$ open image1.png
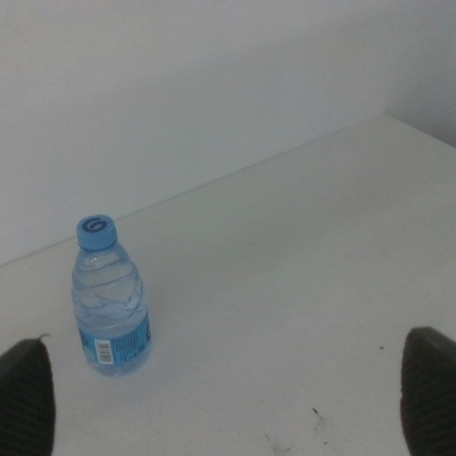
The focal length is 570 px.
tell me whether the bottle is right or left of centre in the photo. left
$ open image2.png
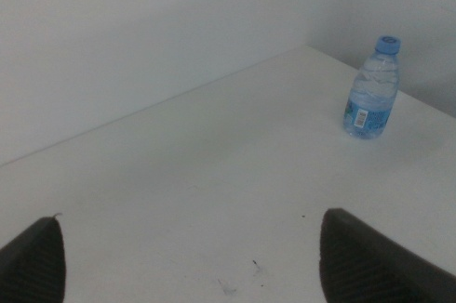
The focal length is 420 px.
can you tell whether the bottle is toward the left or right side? right
